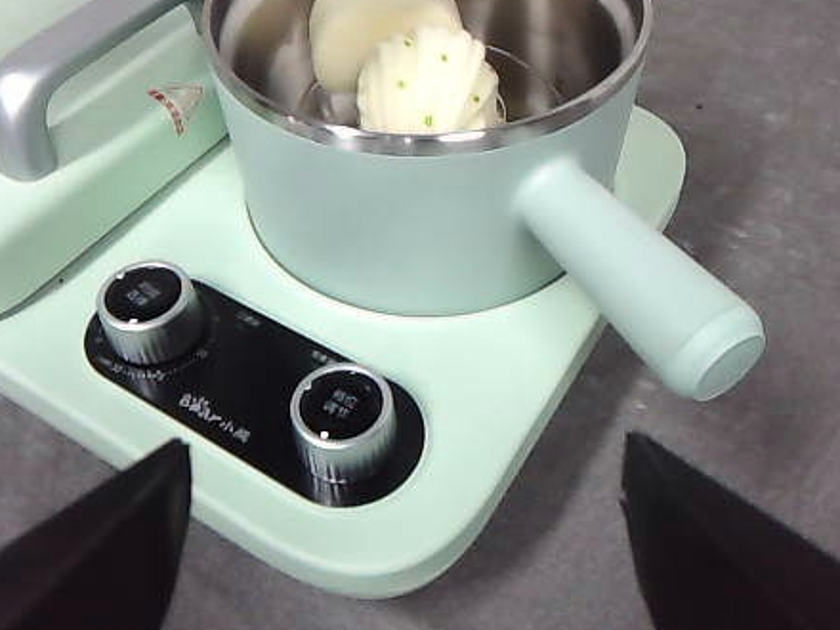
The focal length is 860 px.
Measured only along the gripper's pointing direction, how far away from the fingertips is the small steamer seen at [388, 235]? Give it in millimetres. Something like 166 millimetres.
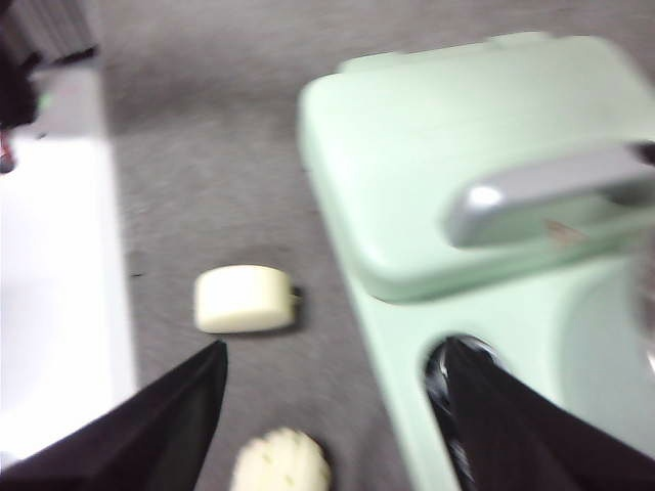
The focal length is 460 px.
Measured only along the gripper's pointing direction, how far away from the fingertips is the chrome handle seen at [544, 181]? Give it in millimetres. Something like 130 millimetres.
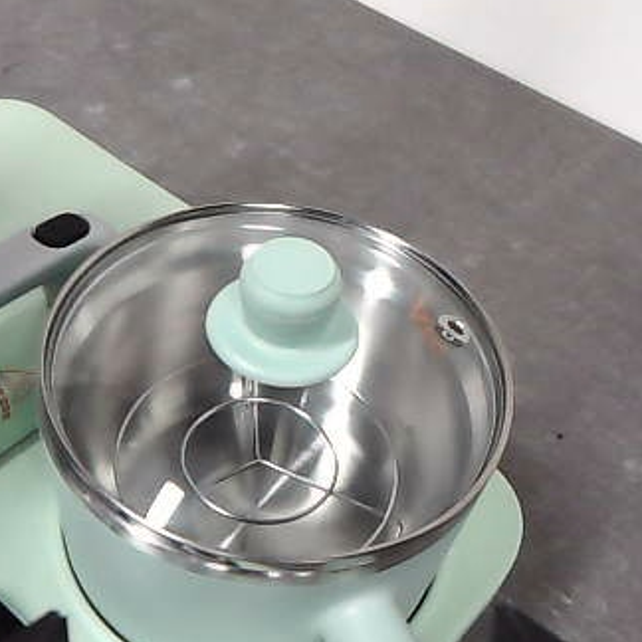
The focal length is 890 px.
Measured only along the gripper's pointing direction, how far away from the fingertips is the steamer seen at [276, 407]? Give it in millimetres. Something like 187 millimetres.
